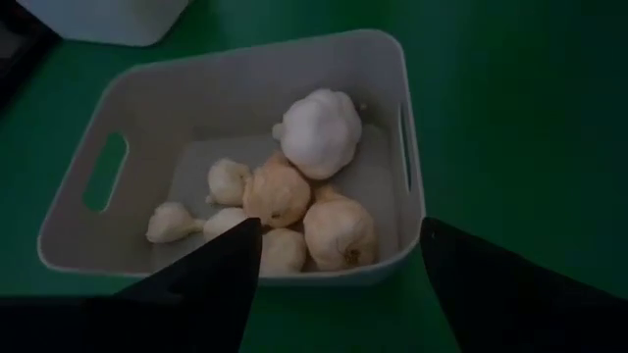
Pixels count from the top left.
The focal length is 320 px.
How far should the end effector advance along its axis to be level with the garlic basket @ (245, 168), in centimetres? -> 13.3 cm
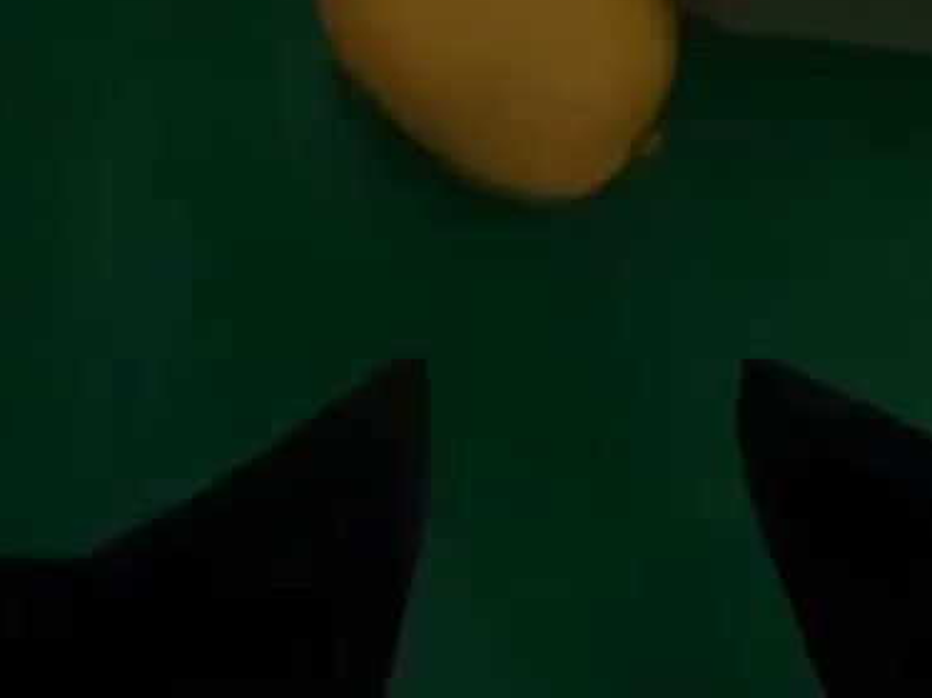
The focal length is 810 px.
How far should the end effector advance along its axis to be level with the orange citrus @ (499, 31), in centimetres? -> 5.3 cm
